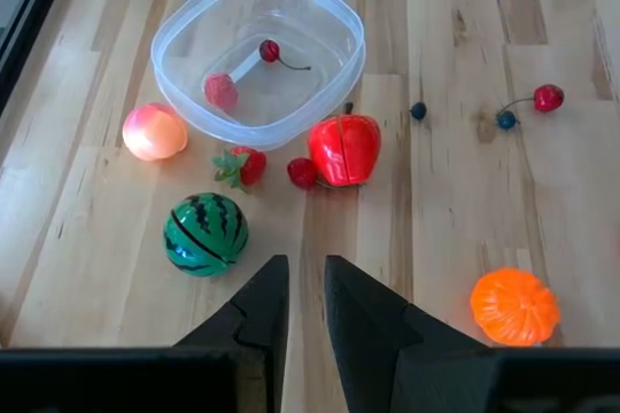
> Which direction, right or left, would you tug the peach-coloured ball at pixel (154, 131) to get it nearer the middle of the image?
right
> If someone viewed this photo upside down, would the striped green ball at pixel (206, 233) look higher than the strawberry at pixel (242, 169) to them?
yes
